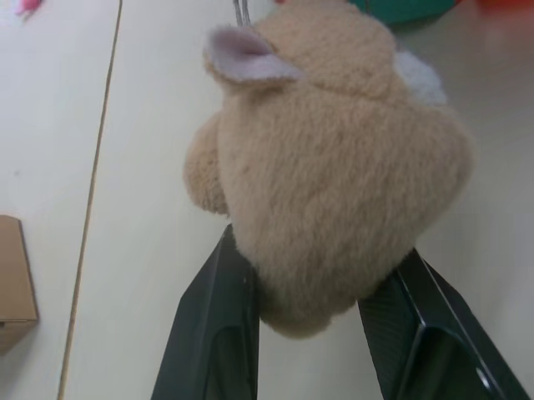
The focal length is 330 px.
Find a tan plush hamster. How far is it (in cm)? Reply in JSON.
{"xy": [334, 167], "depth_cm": 6.0}
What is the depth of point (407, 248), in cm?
6.3
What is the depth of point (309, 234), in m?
0.061
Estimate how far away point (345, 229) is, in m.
0.060
